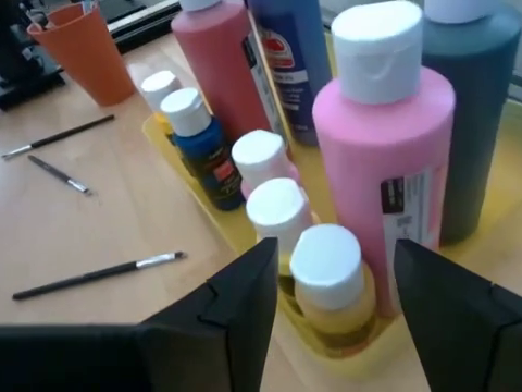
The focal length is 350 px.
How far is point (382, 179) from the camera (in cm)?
12.0
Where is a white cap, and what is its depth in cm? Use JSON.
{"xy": [375, 28], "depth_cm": 9.9}
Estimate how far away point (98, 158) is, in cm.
38.9
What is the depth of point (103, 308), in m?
0.255
